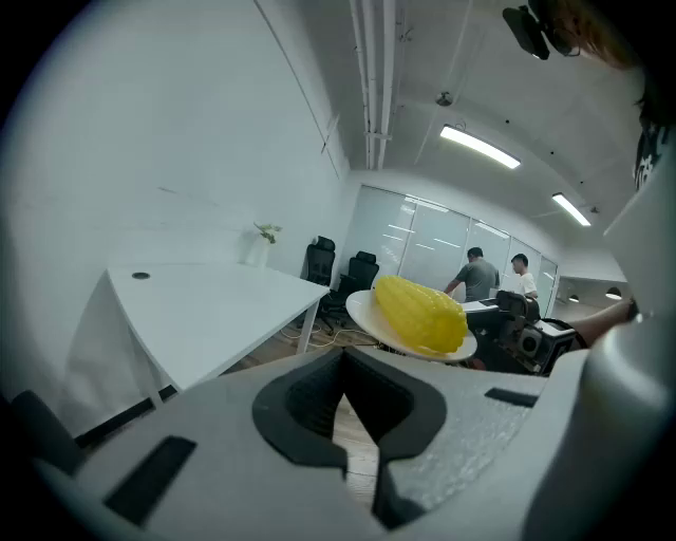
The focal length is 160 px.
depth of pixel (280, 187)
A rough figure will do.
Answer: 4 ft
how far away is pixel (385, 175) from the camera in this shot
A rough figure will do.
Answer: 9 ft
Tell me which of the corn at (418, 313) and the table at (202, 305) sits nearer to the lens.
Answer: The corn
